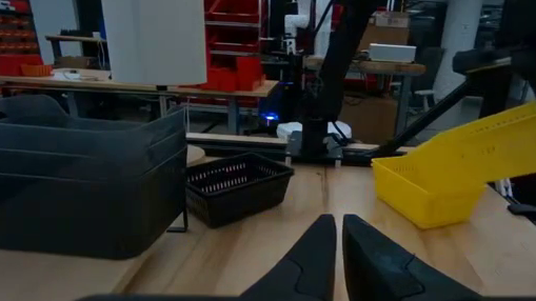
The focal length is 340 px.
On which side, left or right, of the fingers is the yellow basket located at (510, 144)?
right
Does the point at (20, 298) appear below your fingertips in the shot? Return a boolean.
True
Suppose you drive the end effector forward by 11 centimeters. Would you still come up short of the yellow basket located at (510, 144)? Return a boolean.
True
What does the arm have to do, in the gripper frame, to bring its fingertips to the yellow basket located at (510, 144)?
Right by 21.2 centimeters, then down by 4.4 centimeters, then forward by 27.5 centimeters
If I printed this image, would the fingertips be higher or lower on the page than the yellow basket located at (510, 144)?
Lower
